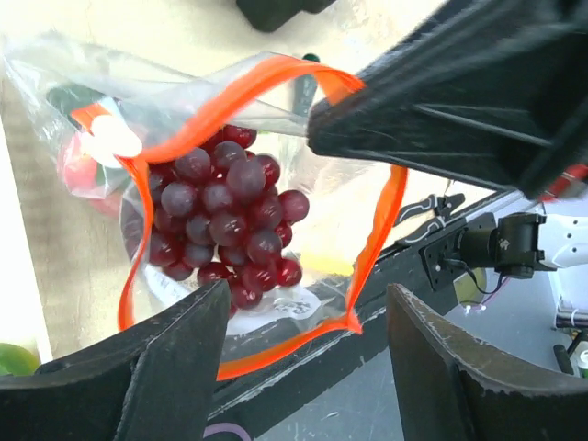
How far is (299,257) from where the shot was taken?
1.533 feet

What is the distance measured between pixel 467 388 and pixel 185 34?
1.453ft

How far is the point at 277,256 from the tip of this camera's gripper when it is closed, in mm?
79

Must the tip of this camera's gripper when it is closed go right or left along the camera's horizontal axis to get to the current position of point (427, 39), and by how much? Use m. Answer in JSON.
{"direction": "right", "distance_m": 0.036}

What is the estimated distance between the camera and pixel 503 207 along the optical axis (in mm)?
706

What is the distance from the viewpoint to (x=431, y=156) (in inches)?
5.59

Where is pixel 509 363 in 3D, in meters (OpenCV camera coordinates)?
(0.041, 0.027, 0.072)

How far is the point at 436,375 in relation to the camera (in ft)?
0.26

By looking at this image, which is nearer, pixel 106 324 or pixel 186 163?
pixel 186 163

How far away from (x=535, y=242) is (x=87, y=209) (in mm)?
512

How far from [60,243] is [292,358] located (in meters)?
0.26

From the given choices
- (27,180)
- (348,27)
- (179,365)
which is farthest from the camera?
(348,27)

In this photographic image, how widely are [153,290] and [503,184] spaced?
196 mm

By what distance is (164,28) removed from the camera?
410 millimetres

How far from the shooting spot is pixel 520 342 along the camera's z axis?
0.70 metres

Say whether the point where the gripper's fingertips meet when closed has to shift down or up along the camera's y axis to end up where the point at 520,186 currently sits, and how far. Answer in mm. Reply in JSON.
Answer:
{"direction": "up", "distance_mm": 38}

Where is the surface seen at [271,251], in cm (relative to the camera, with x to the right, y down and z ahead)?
(-1.2, 1.7, 22.1)

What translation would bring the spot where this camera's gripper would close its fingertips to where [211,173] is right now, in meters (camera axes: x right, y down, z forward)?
(-0.050, -0.051, 0.076)

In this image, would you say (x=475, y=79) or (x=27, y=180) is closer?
(x=475, y=79)

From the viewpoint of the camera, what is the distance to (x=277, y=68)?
0.426ft

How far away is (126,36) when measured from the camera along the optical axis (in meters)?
0.39

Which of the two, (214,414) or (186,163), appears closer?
(186,163)

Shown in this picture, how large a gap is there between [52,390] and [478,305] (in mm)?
688

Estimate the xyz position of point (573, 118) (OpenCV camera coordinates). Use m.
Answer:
(0.088, -0.032, 0.117)

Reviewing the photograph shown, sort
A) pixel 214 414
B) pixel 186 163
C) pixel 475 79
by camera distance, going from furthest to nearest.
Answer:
pixel 214 414 > pixel 186 163 > pixel 475 79

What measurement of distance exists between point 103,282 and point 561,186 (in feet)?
1.18

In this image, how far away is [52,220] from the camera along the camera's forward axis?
1.148 feet
